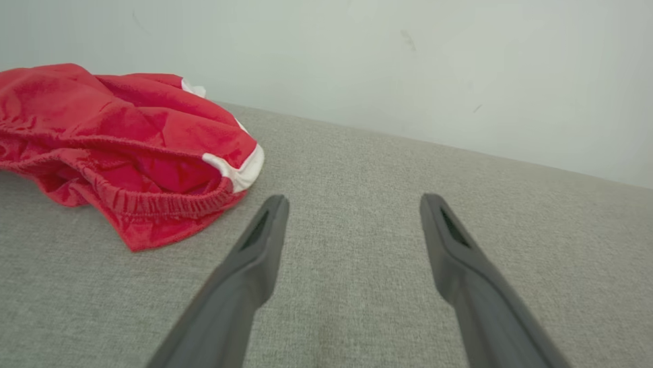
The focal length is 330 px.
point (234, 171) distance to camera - 8.2 inches.
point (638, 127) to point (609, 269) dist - 21.0 inches.
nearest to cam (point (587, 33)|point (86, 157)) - Point (86, 157).
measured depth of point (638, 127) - 22.8 inches.
